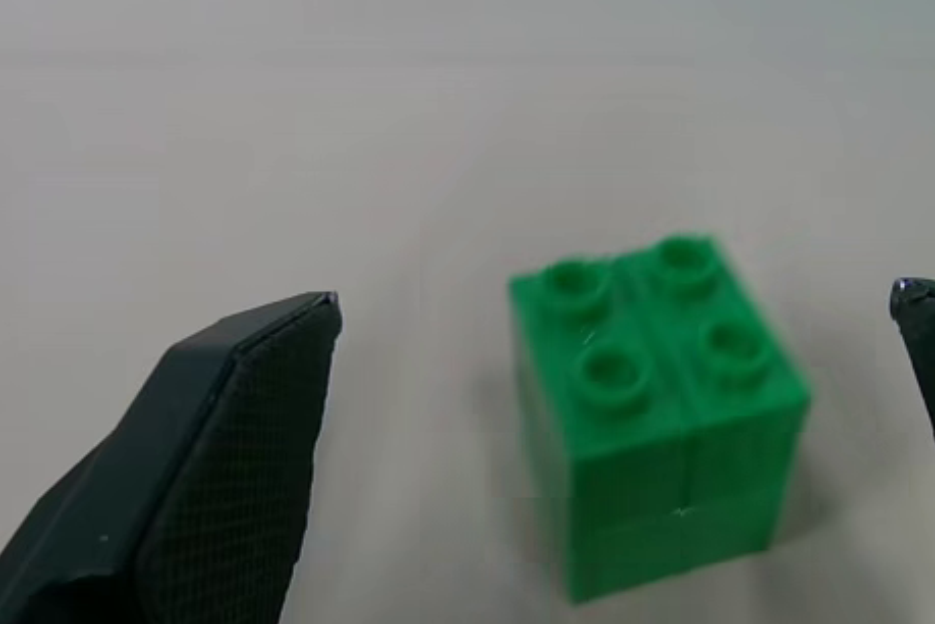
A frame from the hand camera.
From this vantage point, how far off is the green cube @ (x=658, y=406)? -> 10.1 centimeters
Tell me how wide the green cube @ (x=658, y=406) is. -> 3.2 centimeters
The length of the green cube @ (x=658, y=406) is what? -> 4.8 centimeters
